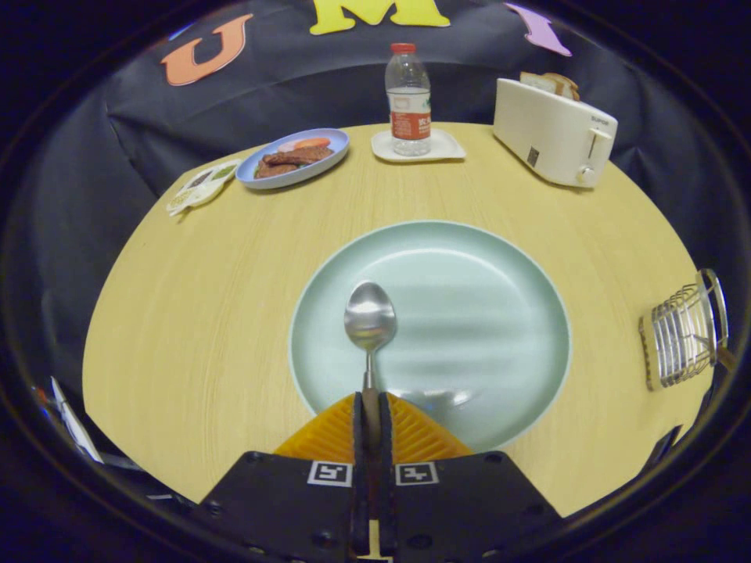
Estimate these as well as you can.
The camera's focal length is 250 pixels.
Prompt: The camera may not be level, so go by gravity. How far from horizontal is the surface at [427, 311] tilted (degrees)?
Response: 2

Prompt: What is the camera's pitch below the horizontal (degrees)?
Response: 57

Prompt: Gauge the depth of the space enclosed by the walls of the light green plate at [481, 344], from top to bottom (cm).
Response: 2.2

